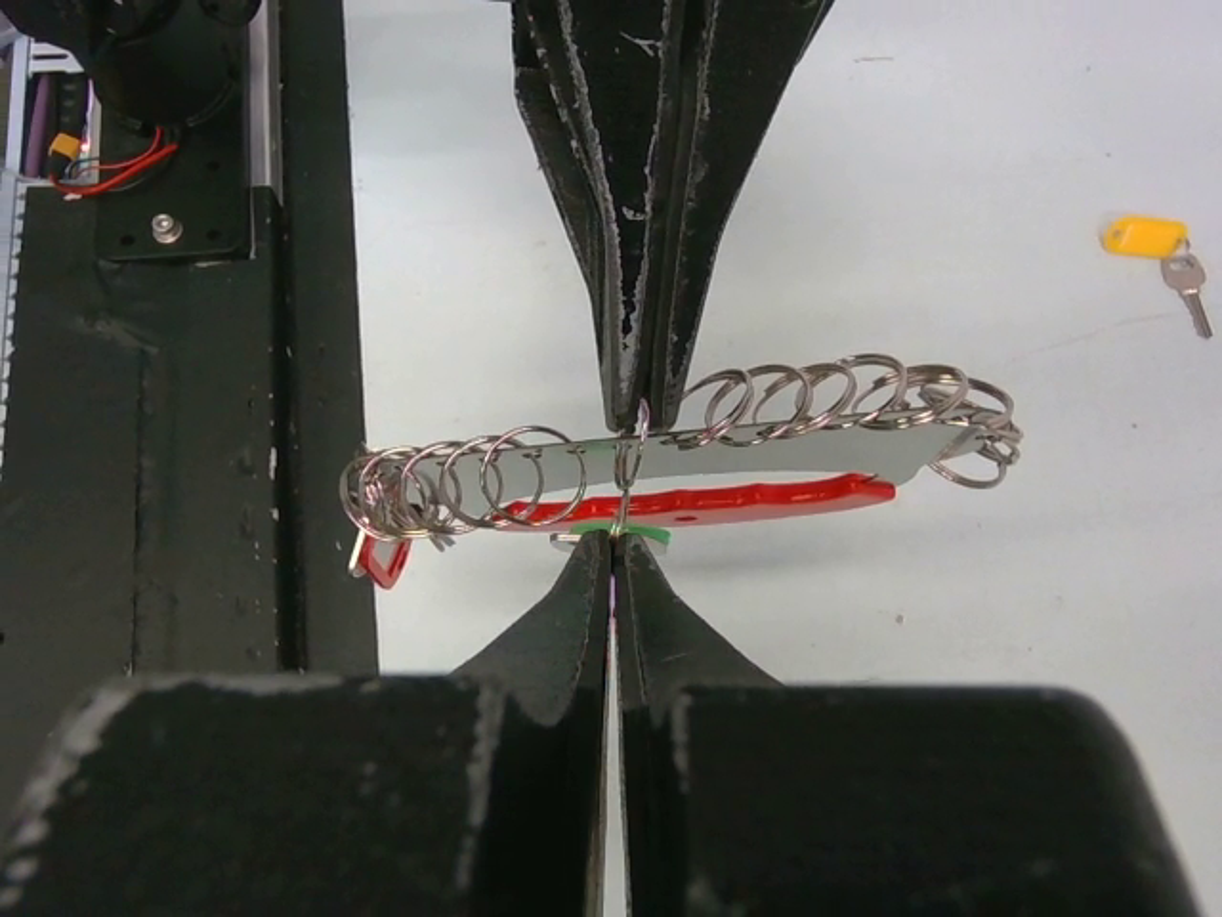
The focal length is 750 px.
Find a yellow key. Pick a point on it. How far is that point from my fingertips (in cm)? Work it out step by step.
Where the fingertips would meet: at (613, 548), depth ≈ 14.9 cm
Yellow key: at (1142, 237), depth ≈ 42.9 cm
Ahead = object depth - fingertip depth = 42.9 - 14.9 = 28.0 cm
Right of the fingertips ≈ 30.5 cm
Down from the fingertips ≈ -14.8 cm
Total distance = √(ahead² + right² + down²) = √(28.0² + 30.5² + (-14.8)²) = 44.0 cm
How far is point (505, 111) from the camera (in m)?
0.421
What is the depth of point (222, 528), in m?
0.342
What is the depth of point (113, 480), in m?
0.341
